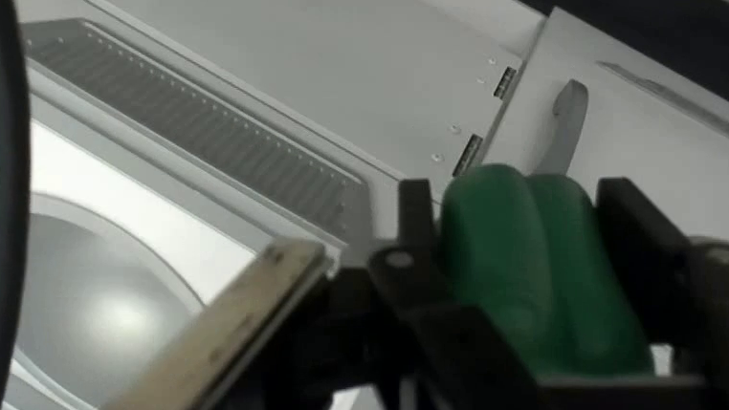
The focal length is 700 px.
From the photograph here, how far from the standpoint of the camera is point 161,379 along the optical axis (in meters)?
0.098

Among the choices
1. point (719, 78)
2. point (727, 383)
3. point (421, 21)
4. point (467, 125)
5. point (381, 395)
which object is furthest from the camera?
point (719, 78)

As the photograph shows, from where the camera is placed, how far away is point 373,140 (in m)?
0.365

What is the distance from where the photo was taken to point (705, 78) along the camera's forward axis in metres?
0.573

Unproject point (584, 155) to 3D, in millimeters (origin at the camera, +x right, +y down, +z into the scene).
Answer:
(138, -31, 432)

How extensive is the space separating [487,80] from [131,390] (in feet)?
1.270

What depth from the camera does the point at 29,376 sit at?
1.347 feet

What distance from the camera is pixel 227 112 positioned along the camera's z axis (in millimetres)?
337

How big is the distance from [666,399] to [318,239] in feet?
0.716

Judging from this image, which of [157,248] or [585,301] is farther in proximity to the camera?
[157,248]

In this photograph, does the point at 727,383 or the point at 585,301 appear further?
the point at 585,301

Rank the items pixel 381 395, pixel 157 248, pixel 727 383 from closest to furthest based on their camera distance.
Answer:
1. pixel 727 383
2. pixel 381 395
3. pixel 157 248

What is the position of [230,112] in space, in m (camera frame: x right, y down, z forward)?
(-0.064, -0.045, 0.337)

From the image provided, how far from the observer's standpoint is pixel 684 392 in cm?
9.5

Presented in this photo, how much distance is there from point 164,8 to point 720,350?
0.349 meters

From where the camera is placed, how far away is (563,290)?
0.144 metres

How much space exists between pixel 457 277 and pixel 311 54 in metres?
0.279

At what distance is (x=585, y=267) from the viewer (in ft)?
0.484

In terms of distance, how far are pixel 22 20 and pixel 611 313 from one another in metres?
0.303

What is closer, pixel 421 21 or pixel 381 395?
pixel 381 395

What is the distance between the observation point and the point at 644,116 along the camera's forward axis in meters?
0.495

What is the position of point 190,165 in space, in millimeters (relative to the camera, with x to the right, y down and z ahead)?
(-74, -17, 303)

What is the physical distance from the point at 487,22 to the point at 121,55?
30.9 cm
